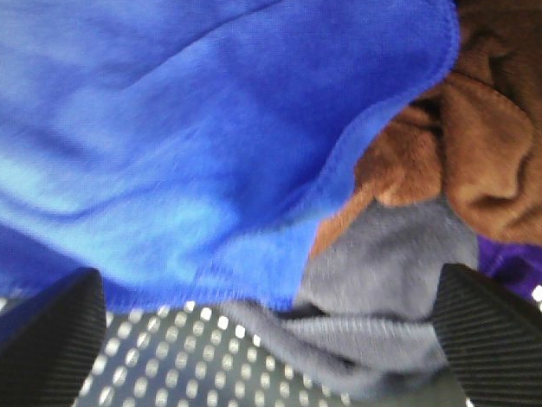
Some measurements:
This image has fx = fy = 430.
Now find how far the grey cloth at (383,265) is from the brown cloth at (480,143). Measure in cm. about 6.3 centimetres
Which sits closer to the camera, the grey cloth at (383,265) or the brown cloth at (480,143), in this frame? the brown cloth
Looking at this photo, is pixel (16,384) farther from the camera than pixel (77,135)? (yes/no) no
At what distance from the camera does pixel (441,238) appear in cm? about 18.4 centimetres
